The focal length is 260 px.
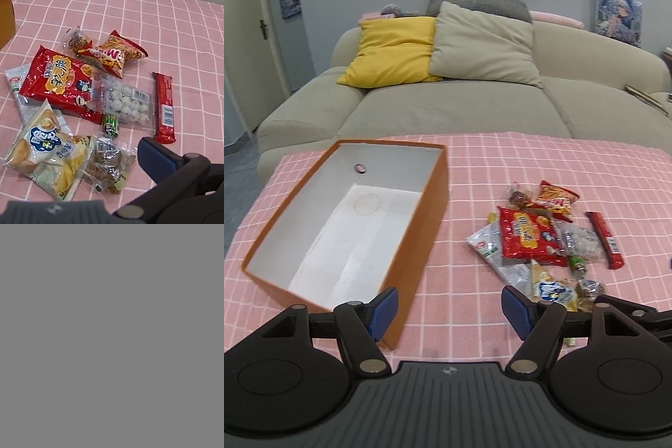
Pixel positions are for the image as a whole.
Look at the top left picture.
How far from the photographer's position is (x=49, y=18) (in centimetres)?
48.0

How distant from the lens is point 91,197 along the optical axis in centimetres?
31.6

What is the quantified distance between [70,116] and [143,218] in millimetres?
320

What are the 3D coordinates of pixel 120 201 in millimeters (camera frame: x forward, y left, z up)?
(322, -14, -116)

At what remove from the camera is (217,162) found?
1.201 ft

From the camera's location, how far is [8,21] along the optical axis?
40.7 cm

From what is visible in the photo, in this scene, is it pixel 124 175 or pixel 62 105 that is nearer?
pixel 124 175

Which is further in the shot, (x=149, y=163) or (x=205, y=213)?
(x=149, y=163)

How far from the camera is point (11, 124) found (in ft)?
1.150

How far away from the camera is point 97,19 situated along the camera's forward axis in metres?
0.493

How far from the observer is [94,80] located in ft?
1.184

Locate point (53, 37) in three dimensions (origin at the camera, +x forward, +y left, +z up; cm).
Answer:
(45.4, 10.7, 13.8)

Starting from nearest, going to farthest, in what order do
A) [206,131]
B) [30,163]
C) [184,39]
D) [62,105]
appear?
[30,163] < [62,105] < [206,131] < [184,39]

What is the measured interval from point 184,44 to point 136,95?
0.635 feet

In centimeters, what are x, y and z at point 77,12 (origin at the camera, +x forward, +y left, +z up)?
(49.6, 6.7, 20.3)

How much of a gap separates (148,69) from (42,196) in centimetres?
27.3

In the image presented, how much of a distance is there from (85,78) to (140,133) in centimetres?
11.6

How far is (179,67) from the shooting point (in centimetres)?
45.7

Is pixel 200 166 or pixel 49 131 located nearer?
pixel 200 166

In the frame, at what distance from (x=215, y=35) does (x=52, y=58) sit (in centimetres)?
37.5

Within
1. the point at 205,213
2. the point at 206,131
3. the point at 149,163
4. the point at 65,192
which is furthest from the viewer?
the point at 206,131

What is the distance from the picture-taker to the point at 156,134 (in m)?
0.373

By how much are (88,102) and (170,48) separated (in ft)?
0.711
